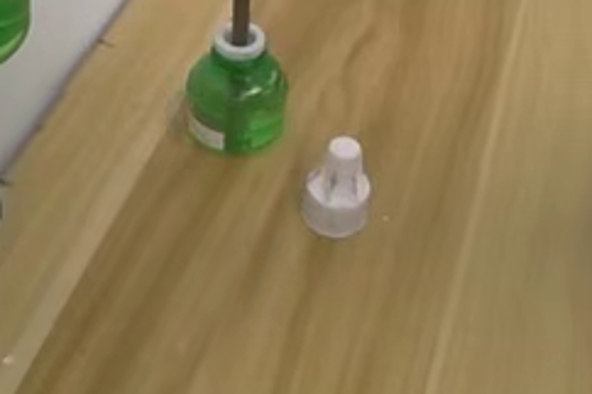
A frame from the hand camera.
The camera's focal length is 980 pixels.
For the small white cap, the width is 26mm.
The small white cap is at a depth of 377mm.
